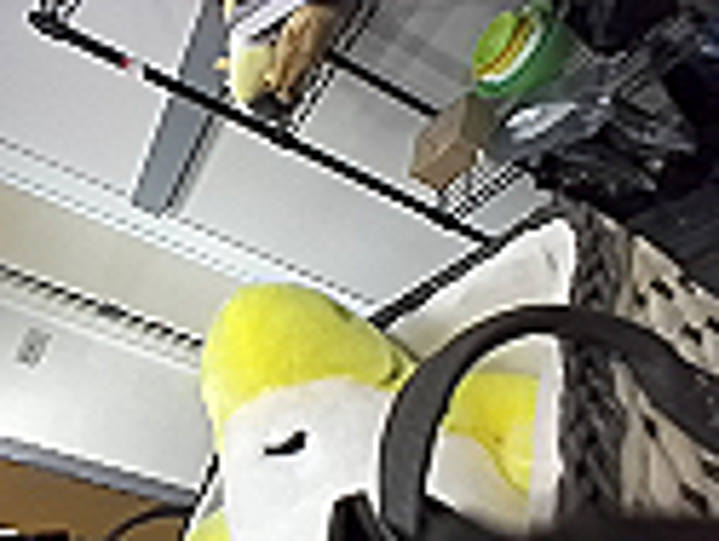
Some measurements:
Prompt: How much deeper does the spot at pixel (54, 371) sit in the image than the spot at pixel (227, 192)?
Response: Just about 89 cm.

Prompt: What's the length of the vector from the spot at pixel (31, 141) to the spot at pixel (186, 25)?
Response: About 78 cm apart.

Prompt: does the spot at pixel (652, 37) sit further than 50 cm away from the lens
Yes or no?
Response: Yes.

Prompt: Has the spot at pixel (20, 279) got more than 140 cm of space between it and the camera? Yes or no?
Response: Yes.

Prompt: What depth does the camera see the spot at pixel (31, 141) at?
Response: I'd estimate 157 cm.

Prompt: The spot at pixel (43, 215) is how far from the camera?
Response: The camera is 269 cm from the spot at pixel (43, 215).

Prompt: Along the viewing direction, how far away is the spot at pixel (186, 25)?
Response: Roughly 120 cm.

